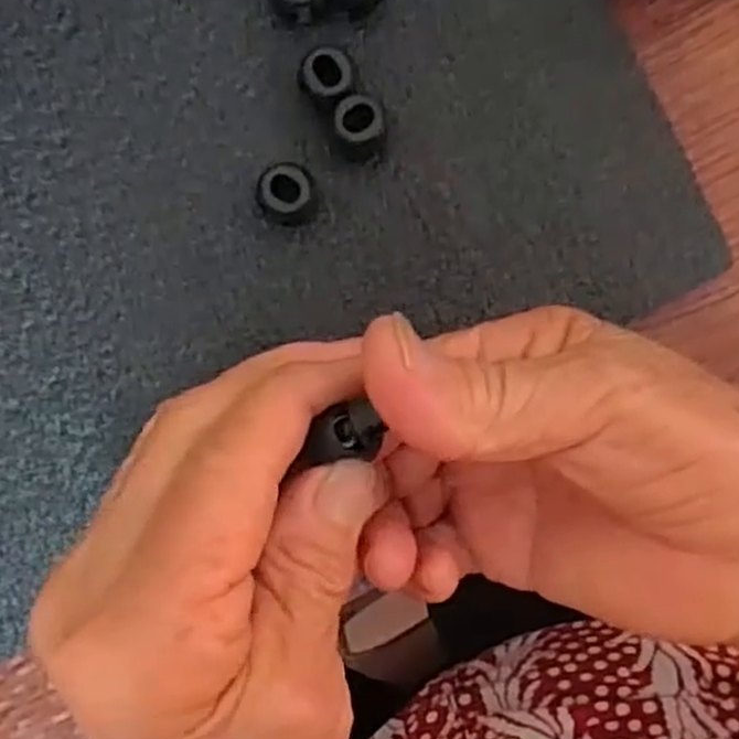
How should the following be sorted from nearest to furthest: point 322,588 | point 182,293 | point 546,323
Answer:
point 322,588 → point 546,323 → point 182,293

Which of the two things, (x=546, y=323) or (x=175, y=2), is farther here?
(x=175, y=2)

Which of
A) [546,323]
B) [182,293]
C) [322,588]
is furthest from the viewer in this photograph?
[182,293]

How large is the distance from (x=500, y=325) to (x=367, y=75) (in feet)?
0.335

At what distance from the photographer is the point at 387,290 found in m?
0.258

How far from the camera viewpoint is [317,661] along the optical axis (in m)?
0.158

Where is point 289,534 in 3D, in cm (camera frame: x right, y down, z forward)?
(-1.7, 3.6, 17.4)

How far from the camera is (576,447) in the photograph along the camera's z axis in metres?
0.174

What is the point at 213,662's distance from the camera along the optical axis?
0.142 metres

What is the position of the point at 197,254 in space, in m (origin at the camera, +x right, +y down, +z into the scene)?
(-0.052, -0.034, 0.258)

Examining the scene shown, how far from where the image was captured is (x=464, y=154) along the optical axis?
0.260m

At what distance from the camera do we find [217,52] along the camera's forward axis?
0.859ft

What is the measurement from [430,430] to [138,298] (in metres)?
0.128

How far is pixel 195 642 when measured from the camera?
0.139m

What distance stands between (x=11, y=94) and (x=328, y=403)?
6.23 inches

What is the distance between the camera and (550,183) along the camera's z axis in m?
0.260

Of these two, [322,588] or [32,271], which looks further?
[32,271]

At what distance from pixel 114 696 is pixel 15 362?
0.145 meters

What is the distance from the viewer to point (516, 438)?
17.1cm

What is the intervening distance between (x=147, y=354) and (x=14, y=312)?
0.042 meters

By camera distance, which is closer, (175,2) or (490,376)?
(490,376)

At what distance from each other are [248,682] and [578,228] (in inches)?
6.85

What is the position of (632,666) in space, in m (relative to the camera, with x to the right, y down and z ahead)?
(0.103, 0.116, 0.308)
